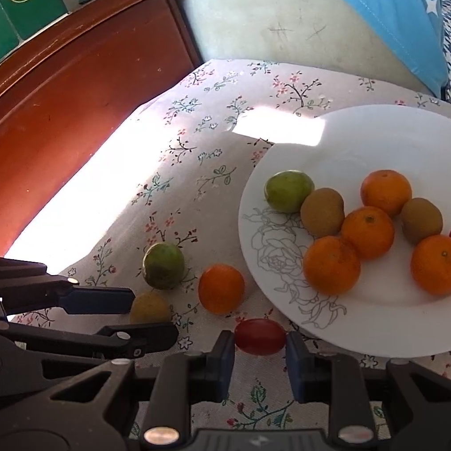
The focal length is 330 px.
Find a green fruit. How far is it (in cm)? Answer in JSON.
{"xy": [288, 188], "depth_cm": 20.2}
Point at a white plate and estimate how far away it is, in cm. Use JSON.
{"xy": [386, 316], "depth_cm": 16.5}
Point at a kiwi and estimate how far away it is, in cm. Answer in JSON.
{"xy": [421, 218], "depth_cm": 17.1}
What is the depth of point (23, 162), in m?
0.29
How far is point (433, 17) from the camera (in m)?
0.20
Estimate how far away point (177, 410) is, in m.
0.07
